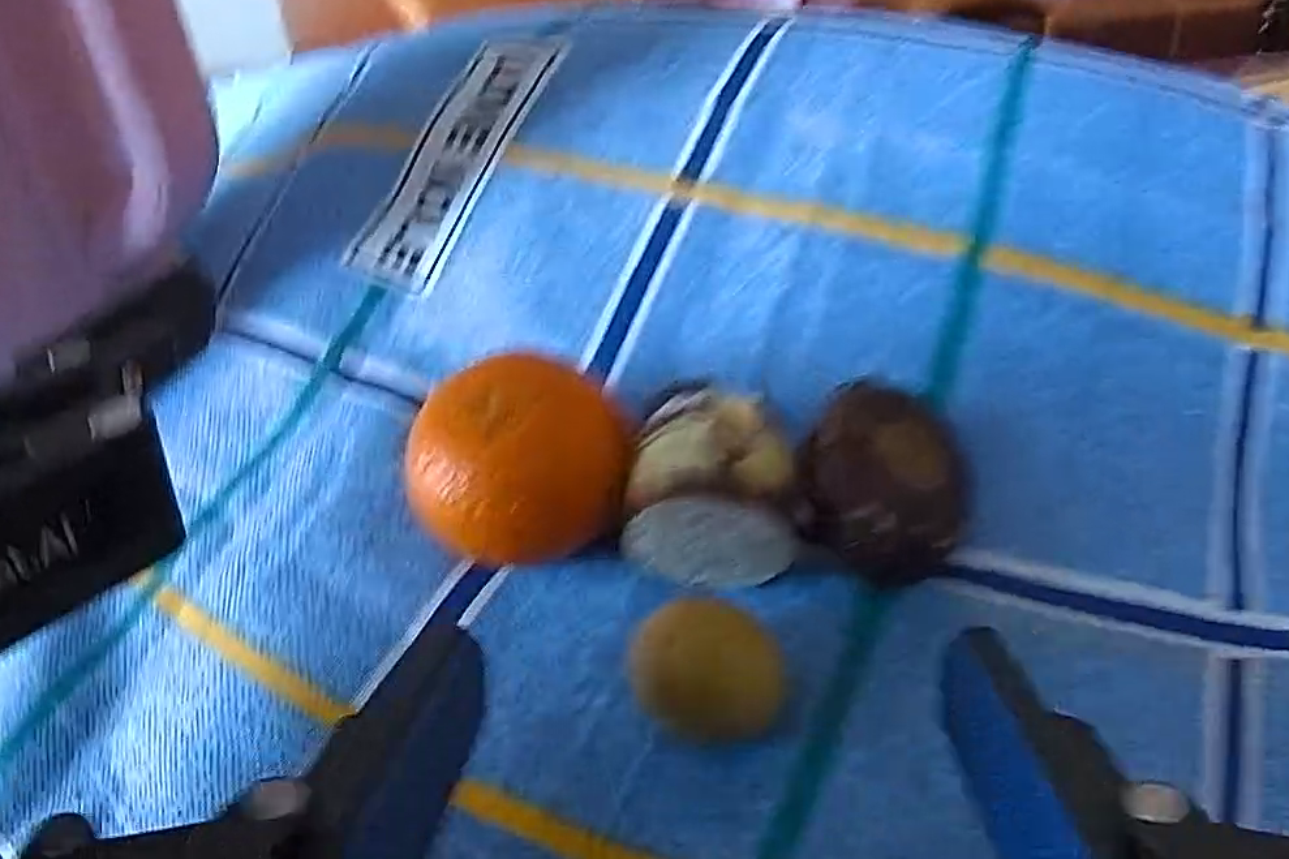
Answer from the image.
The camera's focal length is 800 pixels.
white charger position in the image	No white charger visible.
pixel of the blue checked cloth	x=1155, y=338
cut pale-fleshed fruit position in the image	x=712, y=494
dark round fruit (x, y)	x=881, y=481
